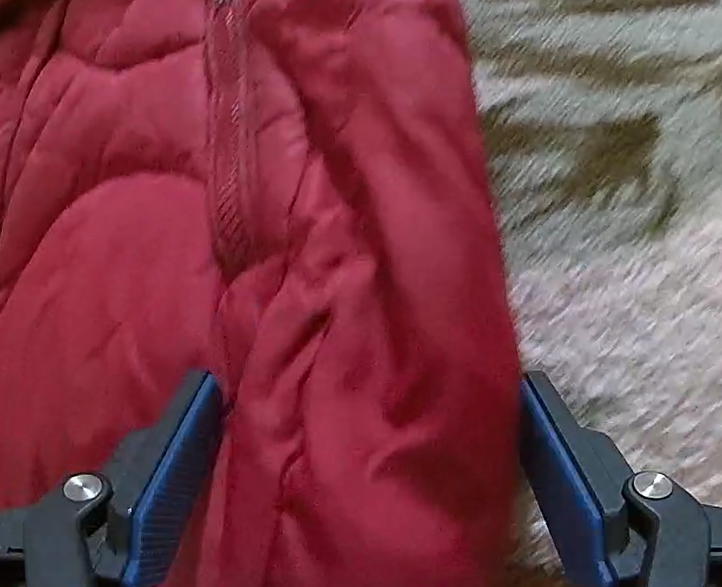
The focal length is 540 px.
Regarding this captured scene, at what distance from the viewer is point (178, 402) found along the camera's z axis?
0.102 metres

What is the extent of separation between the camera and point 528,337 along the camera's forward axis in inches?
5.06

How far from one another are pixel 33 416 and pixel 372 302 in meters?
0.123

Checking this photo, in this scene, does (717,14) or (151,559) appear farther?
(717,14)

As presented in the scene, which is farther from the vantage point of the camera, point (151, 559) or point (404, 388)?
point (404, 388)

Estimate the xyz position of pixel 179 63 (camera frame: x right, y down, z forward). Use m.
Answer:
(-0.067, -0.083, 0.178)

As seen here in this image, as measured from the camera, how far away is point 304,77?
0.142 meters

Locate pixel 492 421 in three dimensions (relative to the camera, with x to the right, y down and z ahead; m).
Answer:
(0.025, 0.025, 0.101)

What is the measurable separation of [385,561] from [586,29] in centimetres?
14.9

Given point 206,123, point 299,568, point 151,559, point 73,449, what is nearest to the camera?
point 151,559

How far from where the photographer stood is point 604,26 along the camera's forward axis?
0.445 feet

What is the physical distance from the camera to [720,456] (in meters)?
0.099

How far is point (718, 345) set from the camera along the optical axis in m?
0.105

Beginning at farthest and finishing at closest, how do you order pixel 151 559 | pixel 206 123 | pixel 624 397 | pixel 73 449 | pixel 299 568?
pixel 206 123 → pixel 73 449 → pixel 624 397 → pixel 299 568 → pixel 151 559

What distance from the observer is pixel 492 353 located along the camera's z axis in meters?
0.103

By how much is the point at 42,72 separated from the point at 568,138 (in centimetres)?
25.0

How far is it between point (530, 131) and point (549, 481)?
0.095 metres

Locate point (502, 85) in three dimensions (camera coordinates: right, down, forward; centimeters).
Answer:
(4.2, -6.1, 14.8)

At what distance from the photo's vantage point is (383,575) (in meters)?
0.089

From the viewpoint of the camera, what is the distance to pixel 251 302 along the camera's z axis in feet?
0.424

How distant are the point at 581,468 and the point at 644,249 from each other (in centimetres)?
6.4

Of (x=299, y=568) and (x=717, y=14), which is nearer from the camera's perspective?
(x=299, y=568)

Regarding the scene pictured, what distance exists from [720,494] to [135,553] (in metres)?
0.116
